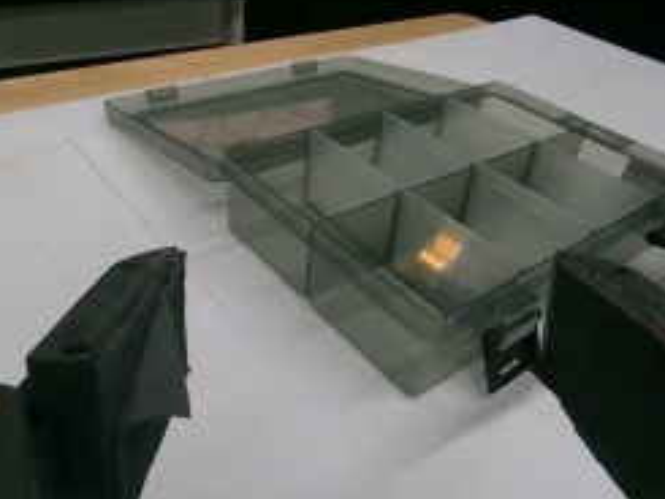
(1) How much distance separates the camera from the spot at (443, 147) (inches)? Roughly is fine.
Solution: 11 inches
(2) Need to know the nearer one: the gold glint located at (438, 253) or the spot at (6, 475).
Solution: The spot at (6, 475)
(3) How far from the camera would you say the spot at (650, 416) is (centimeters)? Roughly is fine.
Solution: 7 centimeters
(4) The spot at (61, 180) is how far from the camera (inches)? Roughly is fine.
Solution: 12 inches
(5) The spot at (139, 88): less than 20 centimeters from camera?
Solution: No
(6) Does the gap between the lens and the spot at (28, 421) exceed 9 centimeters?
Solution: No
